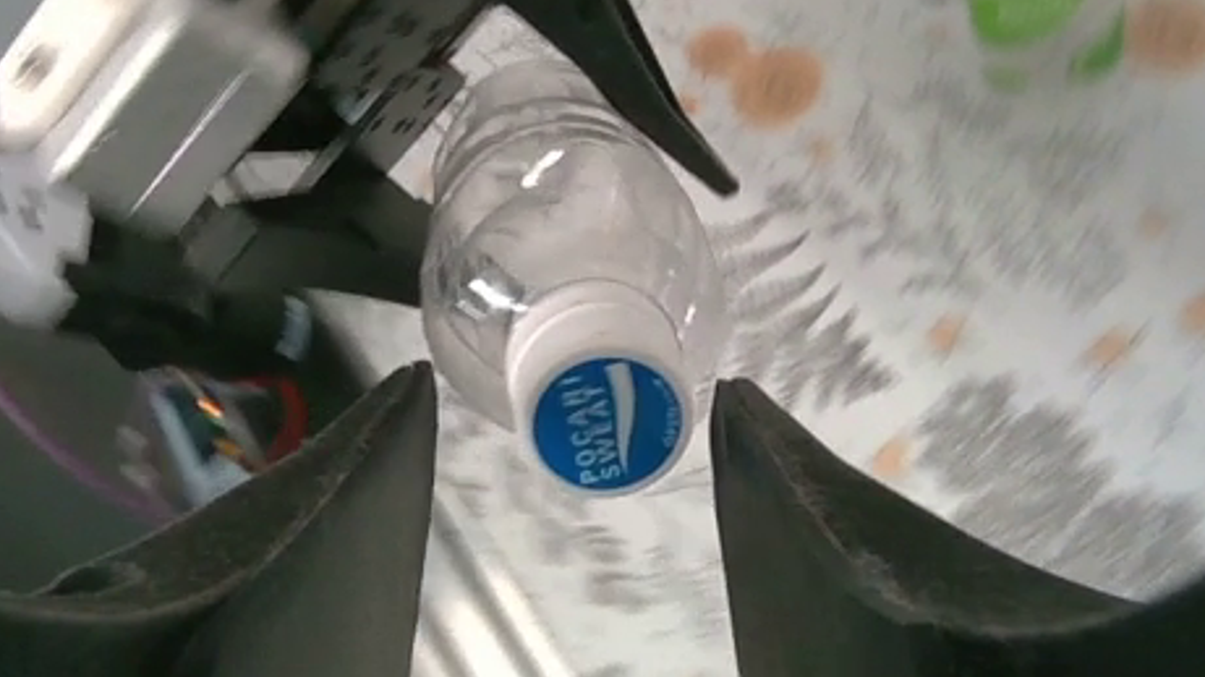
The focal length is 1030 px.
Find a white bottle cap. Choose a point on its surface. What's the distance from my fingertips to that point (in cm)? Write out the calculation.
Where the fingertips would meet: at (573, 394), depth ≈ 14.9 cm
White bottle cap: at (594, 369), depth ≈ 16.1 cm
Forward = object depth - fingertip depth = 16.1 - 14.9 = 1.2 cm
Right of the fingertips ≈ 0.3 cm
Down from the fingertips ≈ -0.2 cm
Distance = √(forward² + right² + down²) = √(1.2² + 0.3² + (-0.2)²) = 1.3 cm
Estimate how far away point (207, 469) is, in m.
0.585
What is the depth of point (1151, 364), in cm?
39.6
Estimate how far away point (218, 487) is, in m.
0.576
